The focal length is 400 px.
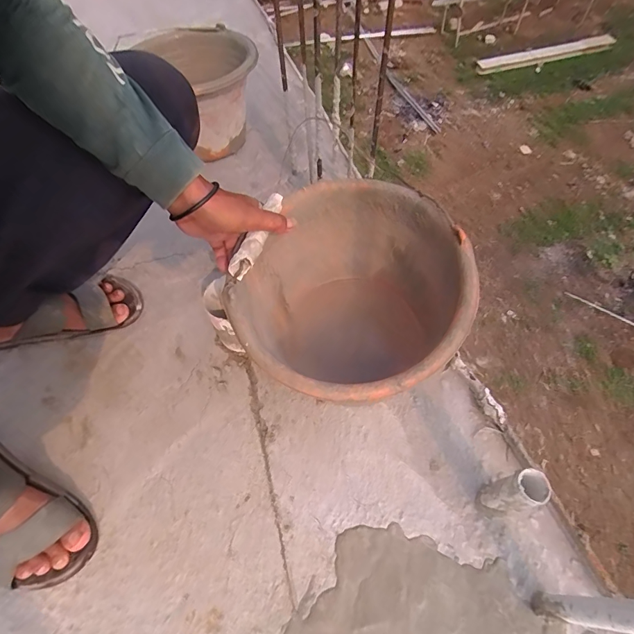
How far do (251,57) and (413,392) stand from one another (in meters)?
0.632

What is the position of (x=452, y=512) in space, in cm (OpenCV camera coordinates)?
(16.3, 23.6, 48.5)

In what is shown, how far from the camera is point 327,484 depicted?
0.516m

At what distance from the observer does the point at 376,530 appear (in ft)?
1.583

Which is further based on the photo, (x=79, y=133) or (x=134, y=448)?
(x=134, y=448)

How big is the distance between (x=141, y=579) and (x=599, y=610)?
18.20 inches

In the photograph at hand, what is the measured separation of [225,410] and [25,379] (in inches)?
12.19

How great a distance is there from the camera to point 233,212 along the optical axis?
426 mm

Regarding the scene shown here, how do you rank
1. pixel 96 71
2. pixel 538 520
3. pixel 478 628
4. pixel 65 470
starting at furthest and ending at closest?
pixel 65 470
pixel 538 520
pixel 478 628
pixel 96 71

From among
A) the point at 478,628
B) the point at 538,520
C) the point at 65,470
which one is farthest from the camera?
the point at 65,470

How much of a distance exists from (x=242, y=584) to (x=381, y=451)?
0.226 metres

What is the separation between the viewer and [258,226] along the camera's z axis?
444 millimetres

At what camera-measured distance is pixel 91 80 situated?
0.361m

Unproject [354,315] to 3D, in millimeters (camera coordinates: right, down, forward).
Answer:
(61, -2, 653)

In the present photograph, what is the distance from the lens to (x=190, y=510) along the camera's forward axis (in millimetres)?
508

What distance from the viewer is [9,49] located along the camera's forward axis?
0.338m

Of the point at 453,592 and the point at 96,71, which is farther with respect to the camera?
the point at 453,592

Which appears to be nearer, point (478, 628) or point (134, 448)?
point (478, 628)

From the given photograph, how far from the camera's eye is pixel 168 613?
0.450 metres

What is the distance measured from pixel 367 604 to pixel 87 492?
14.70 inches

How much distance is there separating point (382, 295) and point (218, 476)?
13.46 inches

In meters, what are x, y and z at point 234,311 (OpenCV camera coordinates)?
(-0.088, -0.006, 0.428)

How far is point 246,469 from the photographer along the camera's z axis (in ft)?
1.739
